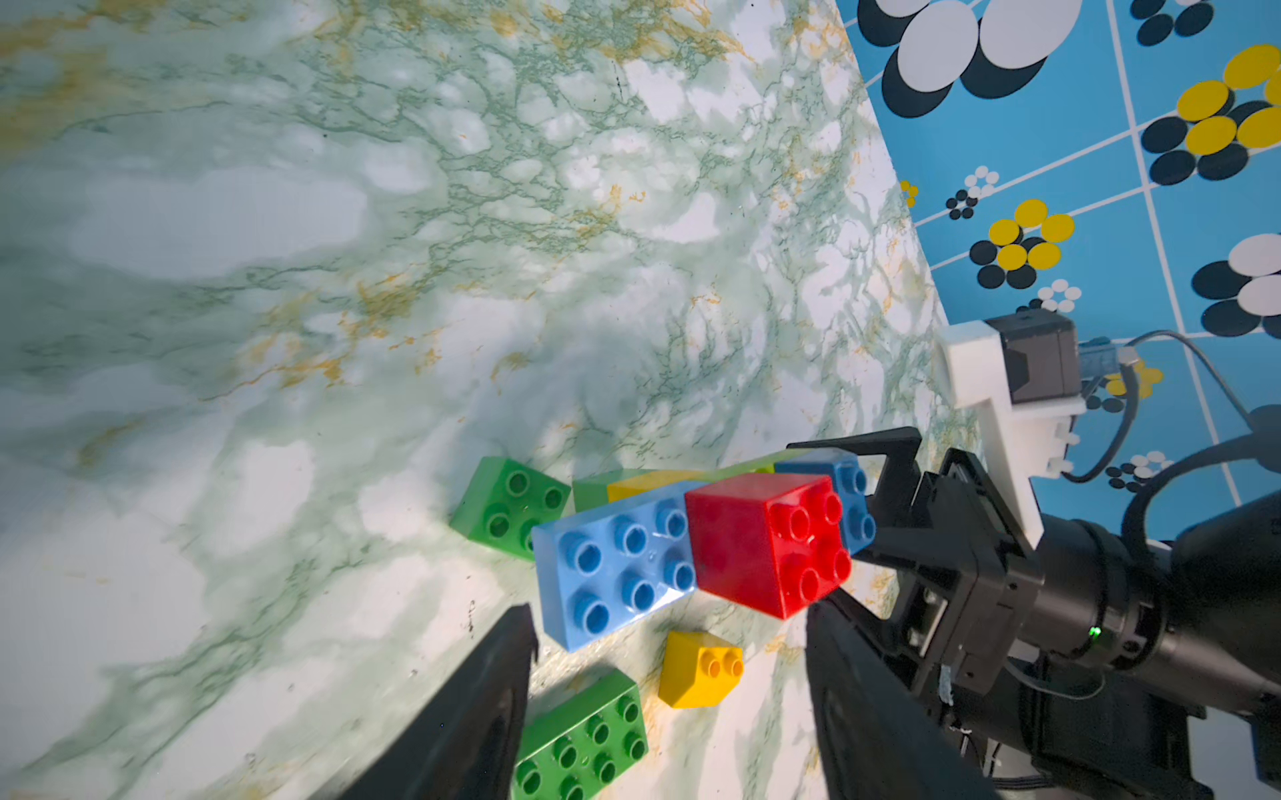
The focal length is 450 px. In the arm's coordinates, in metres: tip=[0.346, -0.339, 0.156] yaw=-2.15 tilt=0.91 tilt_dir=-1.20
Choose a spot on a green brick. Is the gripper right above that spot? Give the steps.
Green brick: pixel (514, 498)
Spot straight below the gripper: (589, 599)
Gap right in the image ≈ 0.000 m
Gap up in the image ≈ 0.024 m
Image right, in the arm's axes = (cos(yaw), sin(yaw)) = (cos(-2.15), sin(-2.15)) = (-0.547, -0.837)
Image up, in the arm's axes = (-sin(yaw), cos(yaw)) = (0.837, -0.547)
Move = gap right × image right + gap up × image up = 0.000 × (-0.547, -0.837) + 0.024 × (0.837, -0.547) = (0.020, -0.013) m
New position = tip + move = (0.346, -0.339) + (0.020, -0.013) = (0.366, -0.352) m
Length of the move = √(0.020² + (-0.013)²) = 0.024 m
Lined up (within 0.02 m)? 0.024 ≥ 0.02, so no
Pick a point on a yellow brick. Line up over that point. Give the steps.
Yellow brick: pixel (700, 659)
Spot straight below the gripper: (589, 599)
Gap right in the image ≈ 0.107 m
Gap up in the image ≈ -0.054 m
Image right, in the arm's axes = (cos(yaw), sin(yaw)) = (cos(-2.15), sin(-2.15)) = (-0.547, -0.837)
Image up, in the arm's axes = (-sin(yaw), cos(yaw)) = (0.837, -0.547)
Move = gap right × image right + gap up × image up = 0.107 × (-0.547, -0.837) + (-0.054) × (0.837, -0.547) = (-0.104, -0.060) m
New position = tip + move = (0.346, -0.339) + (-0.104, -0.060) = (0.242, -0.399) m
Length of the move = √((-0.104)² + (-0.060)²) = 0.120 m
Lined up before the move (within 0.02 m)? 0.120 ≥ 0.02, so no
